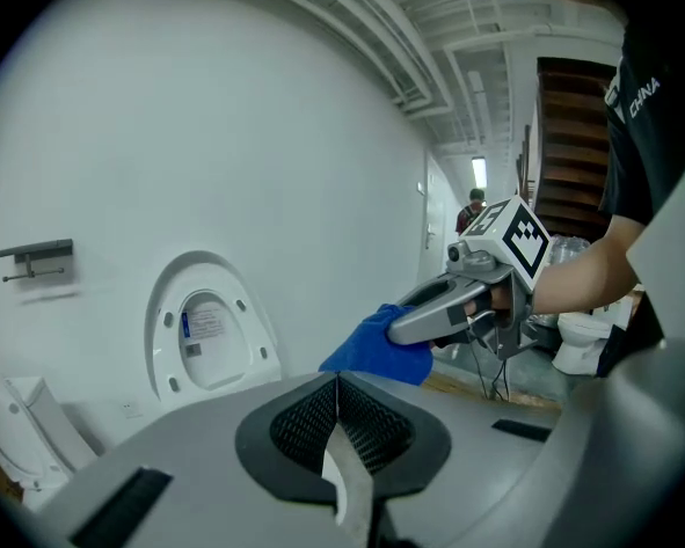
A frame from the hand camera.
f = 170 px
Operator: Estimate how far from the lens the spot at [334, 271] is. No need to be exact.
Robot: Around 41 inches.
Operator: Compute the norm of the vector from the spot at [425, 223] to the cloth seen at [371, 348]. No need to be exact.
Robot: Estimated: 91 inches.
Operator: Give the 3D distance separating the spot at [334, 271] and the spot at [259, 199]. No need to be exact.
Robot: Roughly 22 inches in a straight line.
